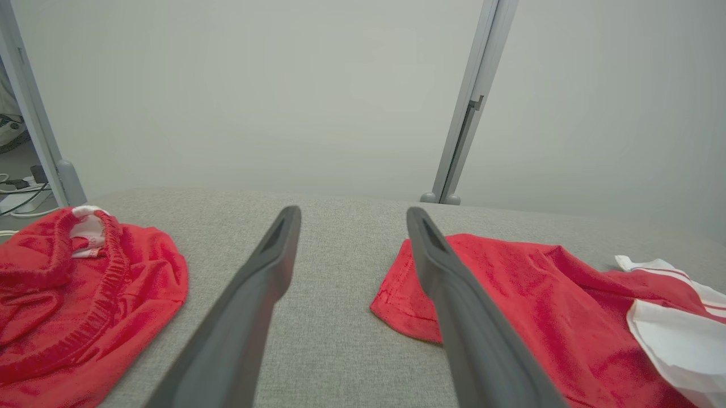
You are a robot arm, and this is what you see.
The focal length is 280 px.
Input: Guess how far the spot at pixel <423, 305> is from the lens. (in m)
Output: 0.238 metres
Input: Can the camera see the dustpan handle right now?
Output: no
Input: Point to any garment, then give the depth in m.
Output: <510, 294>, 0.240 metres
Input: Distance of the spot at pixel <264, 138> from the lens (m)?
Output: 0.666 metres
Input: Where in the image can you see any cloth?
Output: <85, 294>
